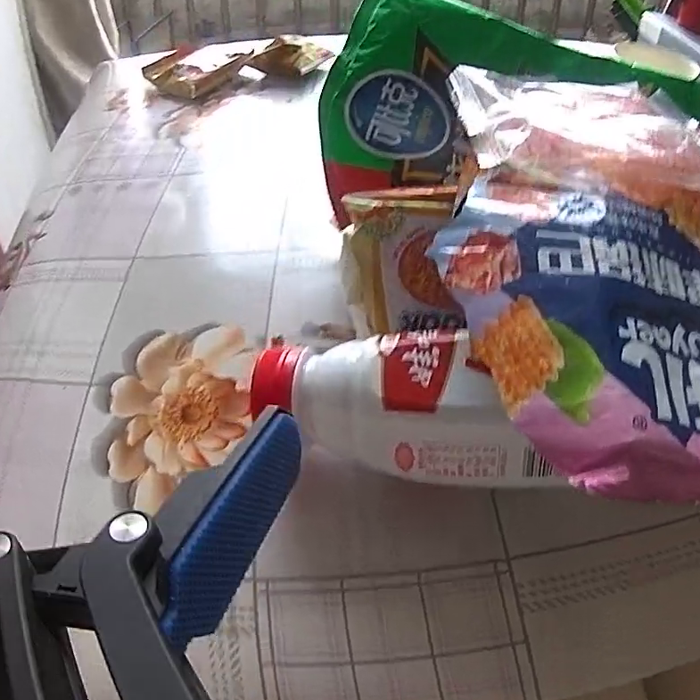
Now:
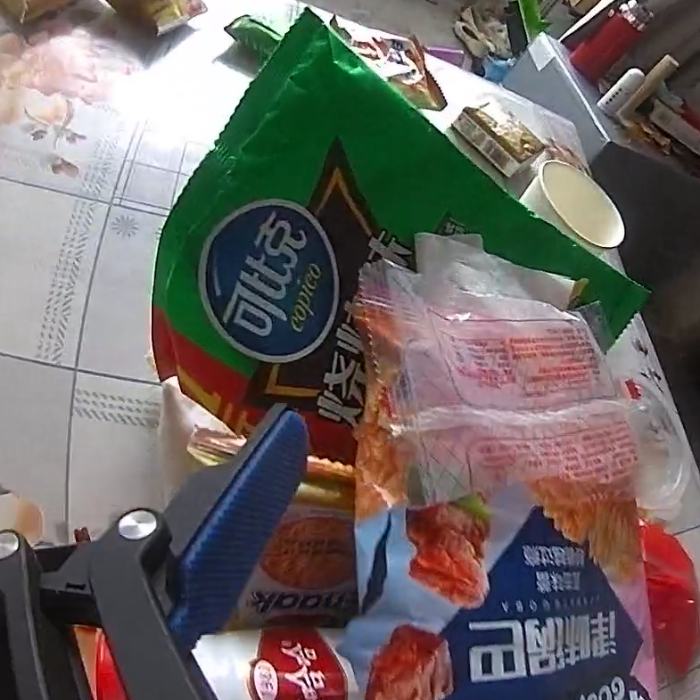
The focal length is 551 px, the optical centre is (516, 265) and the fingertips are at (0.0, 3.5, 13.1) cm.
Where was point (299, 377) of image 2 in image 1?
[426, 167]
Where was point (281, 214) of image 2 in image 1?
[395, 79]
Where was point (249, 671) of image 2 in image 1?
[379, 341]
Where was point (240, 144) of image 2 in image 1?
[356, 46]
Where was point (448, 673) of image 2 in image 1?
[517, 262]
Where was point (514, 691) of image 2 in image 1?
[583, 285]
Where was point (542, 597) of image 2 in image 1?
[611, 227]
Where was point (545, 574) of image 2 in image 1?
[613, 215]
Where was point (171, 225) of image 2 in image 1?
[323, 100]
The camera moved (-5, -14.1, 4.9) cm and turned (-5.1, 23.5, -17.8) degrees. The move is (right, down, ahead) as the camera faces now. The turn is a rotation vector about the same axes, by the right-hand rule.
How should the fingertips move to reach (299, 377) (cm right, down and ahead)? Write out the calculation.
In image 1: (426, 167)
Lens distortion: large, but it has little effect on this depth
Corrected for the turn = (426, 167) rotated by (5.1, -23.5, 17.8) degrees = (213, 29)
Parallax in y = 29 − 377 = -348 px
Pixels from centre = 29 − 265 = -236 px
Depth = (focal length × move down − pixels from centre × move ahead) / parallax = (551 × (-14.1) − (-236) × 4.9) / (-348) = (-7769.1 − (-1156.4)) / (-348) = -6612.7 / (-348) = 19.0 cm
Right of the camera ≈ -8.1 cm
Down from the camera ≈ 4.2 cm
Offset = (right, down, depth) − fingertips = (-8.1, 4.2, 19.0) − (0.0, 3.5, 13.1) = (-8.1, 0.7, 5.9) cm
Would closing now pinch that exact spot? no
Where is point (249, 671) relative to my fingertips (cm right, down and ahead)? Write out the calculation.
In image 1: (379, 341)
Lens distortion: too large to triangulate
Estimated depth ≈ 11.8 cm
Right of the camera ≈ -8.1 cm
Down from the camera ≈ 12.3 cm
Offset = (right, down, depth) − fingertips = (-8.1, 12.3, 11.8) − (0.0, 3.5, 13.1) = (-8.1, 8.8, -1.3) cm
Would closing now pinch that exact spot? no
